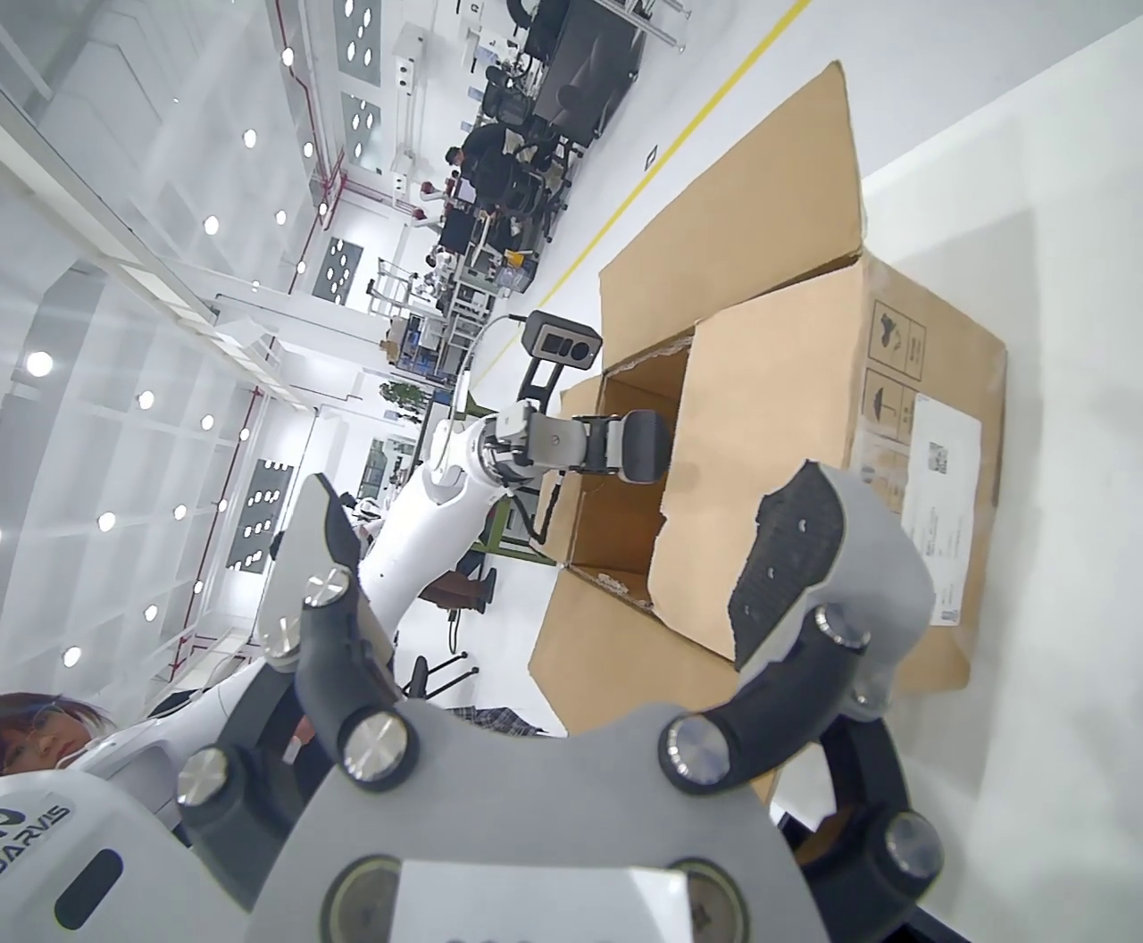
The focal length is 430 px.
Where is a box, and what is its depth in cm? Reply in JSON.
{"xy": [780, 348], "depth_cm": 25.9}
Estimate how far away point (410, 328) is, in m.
5.915
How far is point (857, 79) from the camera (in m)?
1.231
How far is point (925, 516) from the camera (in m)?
0.234
